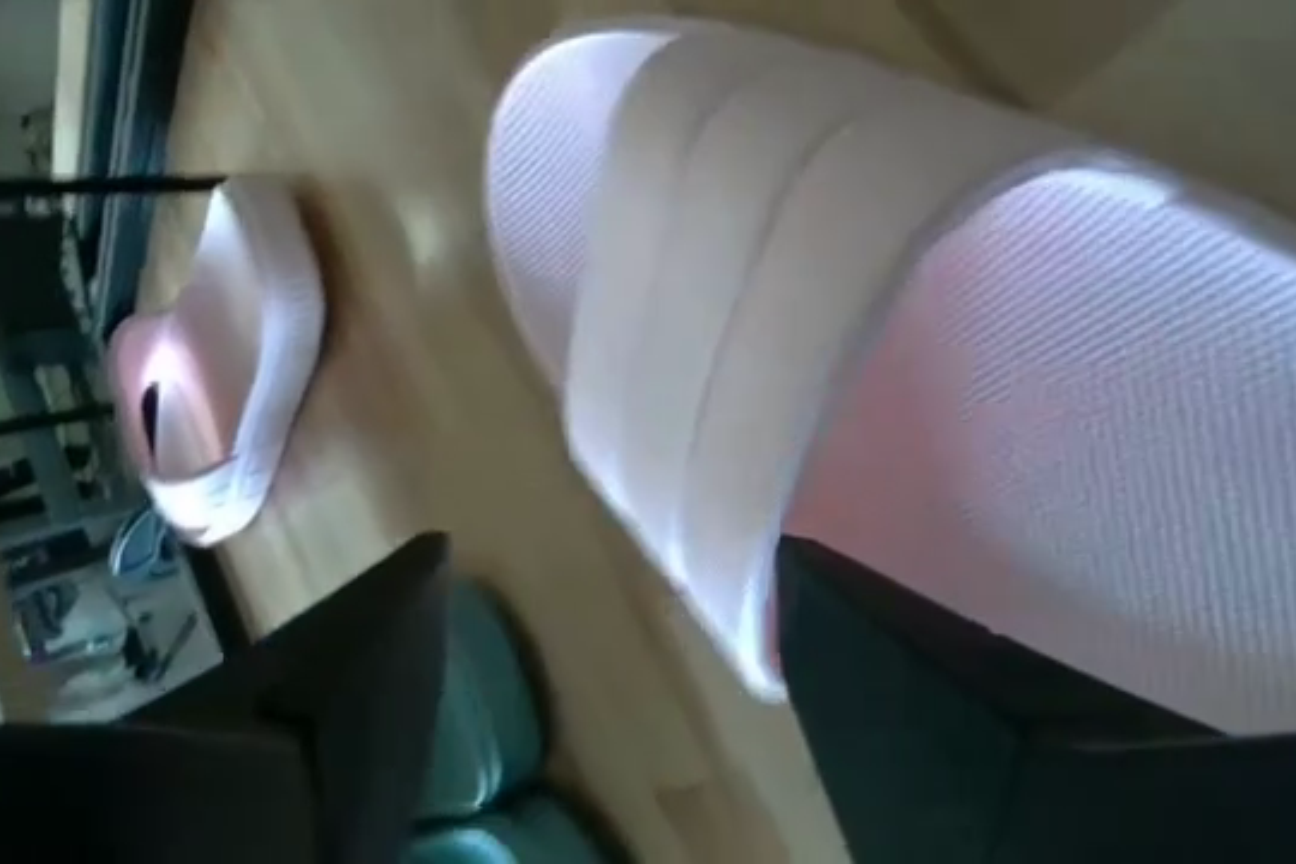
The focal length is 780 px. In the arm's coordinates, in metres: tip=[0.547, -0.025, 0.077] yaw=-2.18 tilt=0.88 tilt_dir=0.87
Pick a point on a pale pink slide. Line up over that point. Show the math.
Pale pink slide: pixel (920, 339)
Going straight down, the gripper lands at: (865, 480)
Error right in the picture ≈ 0.006 m
Error up in the picture ≈ 0.028 m
Picture right, in the arm's axes = (cos(yaw), sin(yaw)) = (cos(-2.18), sin(-2.18)) = (-0.572, -0.820)
Picture up, in the arm's axes = (-sin(yaw), cos(yaw)) = (0.820, -0.572)
Move = error right × picture right + error up × picture up = 0.006 × (-0.572, -0.820) + 0.028 × (0.820, -0.572) = (0.020, -0.021) m
New position = tip + move = (0.547, -0.025) + (0.020, -0.021) = (0.567, -0.046) m
Distance to move = √(0.020² + (-0.021)²) = 0.029 m
Lined up to begin with (within 0.02 m)? 0.029 ≥ 0.02, so no
